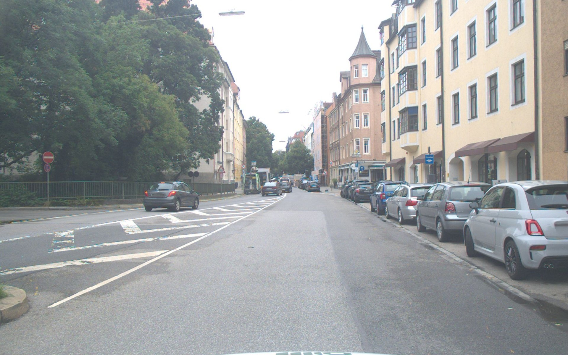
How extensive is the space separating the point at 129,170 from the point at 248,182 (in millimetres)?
25664

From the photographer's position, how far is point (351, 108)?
223 ft

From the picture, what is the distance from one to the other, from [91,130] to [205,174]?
113 ft

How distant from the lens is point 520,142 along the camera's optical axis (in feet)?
71.9

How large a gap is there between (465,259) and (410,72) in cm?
3428

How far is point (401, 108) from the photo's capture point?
41.2 meters

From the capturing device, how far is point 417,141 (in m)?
38.6

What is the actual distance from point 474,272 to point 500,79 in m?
18.5

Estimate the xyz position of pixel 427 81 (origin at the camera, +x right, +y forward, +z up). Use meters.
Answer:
(10.52, 36.23, 6.76)

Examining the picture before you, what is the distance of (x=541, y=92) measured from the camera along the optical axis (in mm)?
20012

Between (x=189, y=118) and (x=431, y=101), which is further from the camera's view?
(x=189, y=118)

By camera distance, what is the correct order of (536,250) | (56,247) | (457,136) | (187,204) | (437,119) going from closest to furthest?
1. (536,250)
2. (56,247)
3. (187,204)
4. (457,136)
5. (437,119)

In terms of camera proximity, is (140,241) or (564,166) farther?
(564,166)

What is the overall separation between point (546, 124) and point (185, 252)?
53.6 feet

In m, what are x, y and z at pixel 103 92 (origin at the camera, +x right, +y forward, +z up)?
(-11.50, 29.73, 4.86)

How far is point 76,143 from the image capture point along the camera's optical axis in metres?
32.0

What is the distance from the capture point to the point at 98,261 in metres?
8.80

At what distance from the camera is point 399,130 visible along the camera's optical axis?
45.9 meters

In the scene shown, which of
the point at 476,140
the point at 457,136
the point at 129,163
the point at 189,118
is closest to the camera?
the point at 476,140

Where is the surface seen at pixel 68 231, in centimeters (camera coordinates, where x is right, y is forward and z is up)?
(-684, 1487, -168)

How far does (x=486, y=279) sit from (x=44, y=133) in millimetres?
25708

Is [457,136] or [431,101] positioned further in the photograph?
[431,101]

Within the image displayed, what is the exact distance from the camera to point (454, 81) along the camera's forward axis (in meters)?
30.0
